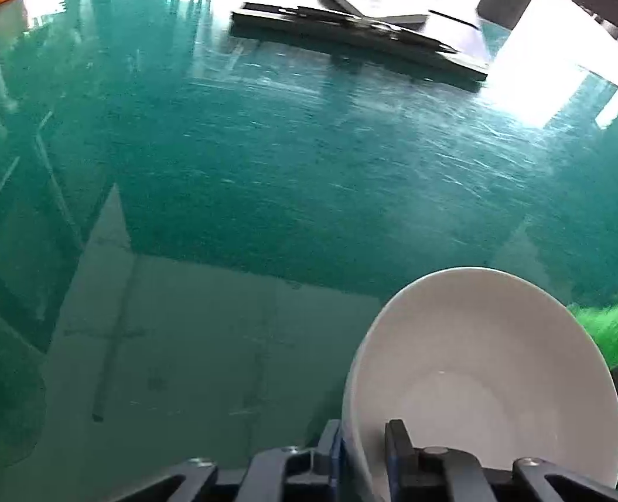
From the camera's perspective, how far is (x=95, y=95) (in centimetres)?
26.2

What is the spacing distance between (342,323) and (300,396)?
4.1cm

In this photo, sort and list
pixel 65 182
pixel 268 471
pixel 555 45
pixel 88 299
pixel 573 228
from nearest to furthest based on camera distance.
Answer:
pixel 268 471
pixel 88 299
pixel 65 182
pixel 573 228
pixel 555 45

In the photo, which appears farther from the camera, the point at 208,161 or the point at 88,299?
the point at 208,161

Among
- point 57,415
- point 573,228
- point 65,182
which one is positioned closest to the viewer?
point 57,415

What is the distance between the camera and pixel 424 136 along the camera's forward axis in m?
0.28

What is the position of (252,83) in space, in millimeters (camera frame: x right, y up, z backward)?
(-41, 117, -286)

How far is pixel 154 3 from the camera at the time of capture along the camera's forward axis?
34.1 cm

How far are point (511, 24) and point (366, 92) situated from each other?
17.03 inches

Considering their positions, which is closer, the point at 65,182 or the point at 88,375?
the point at 88,375

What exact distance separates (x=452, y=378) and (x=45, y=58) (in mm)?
368

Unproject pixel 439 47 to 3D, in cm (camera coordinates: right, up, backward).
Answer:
(10.4, 17.9, -33.4)

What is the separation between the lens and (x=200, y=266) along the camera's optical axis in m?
0.20

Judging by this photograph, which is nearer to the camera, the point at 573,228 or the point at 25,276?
the point at 25,276

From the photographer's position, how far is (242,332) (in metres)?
0.19

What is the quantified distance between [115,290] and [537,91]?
0.40 m

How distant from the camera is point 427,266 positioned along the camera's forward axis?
22.5 cm

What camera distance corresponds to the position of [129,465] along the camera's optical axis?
0.493 ft

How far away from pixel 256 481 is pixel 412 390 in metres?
0.09

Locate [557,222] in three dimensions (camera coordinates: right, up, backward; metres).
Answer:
(0.170, 0.026, -0.268)

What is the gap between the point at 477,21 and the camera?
1.296 feet

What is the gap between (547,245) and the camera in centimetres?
25.3
